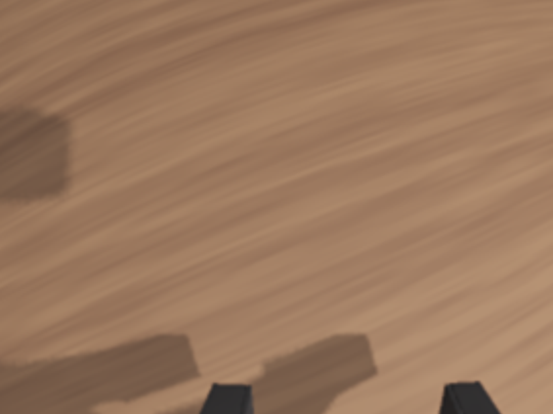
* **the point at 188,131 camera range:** 16.0 cm
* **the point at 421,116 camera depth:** 16.1 cm
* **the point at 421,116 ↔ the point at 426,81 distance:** 1.7 cm
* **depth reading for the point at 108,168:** 15.6 cm
